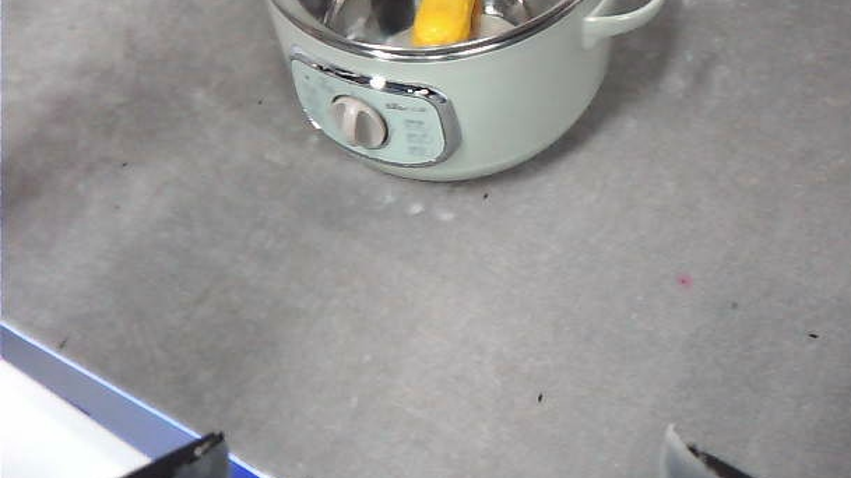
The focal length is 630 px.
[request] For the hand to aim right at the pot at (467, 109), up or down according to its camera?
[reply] up
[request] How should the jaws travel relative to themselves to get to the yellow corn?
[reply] left: 1.0 cm / up: 11.0 cm / forward: 36.6 cm
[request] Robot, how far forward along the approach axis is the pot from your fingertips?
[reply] 30.4 cm
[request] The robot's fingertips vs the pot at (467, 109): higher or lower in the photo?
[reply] lower
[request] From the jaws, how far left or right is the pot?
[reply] right: 0.6 cm
